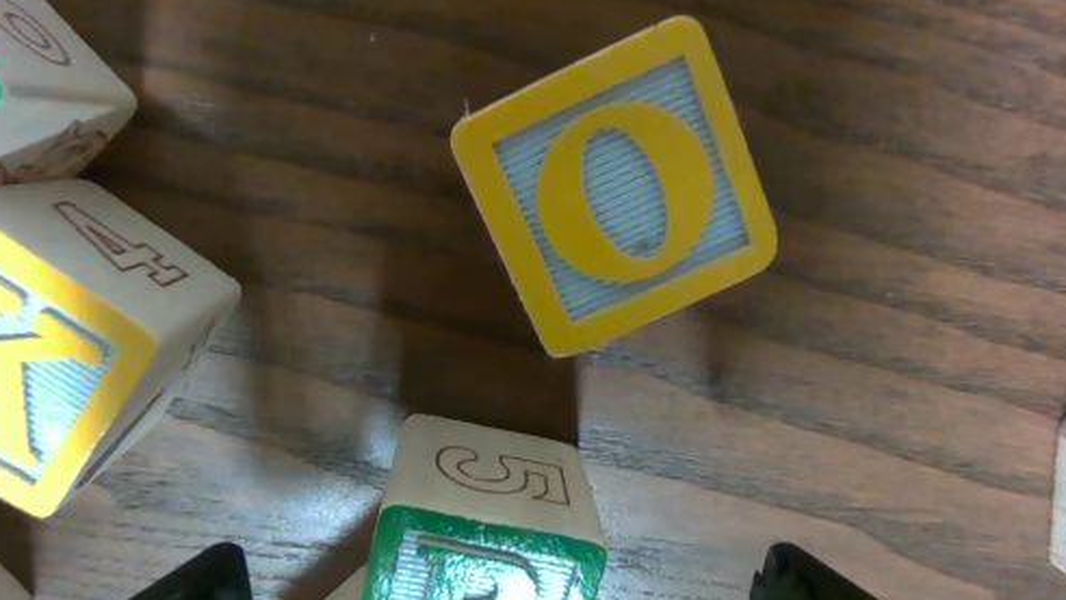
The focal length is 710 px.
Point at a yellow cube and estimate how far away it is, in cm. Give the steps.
Position in the image: (605, 161)
Edges: (498, 244), (740, 134)
Size in pixels = √((740 − 498)² + (244 − 134)²) = 266 px
Real size ≈ 2.9 cm
Depth = focal length × real size ÷ size in pixels = 710 × 2.9 ÷ 266 = 7.7 cm
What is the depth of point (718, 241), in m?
0.080
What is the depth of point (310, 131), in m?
0.104
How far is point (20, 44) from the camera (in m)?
0.082
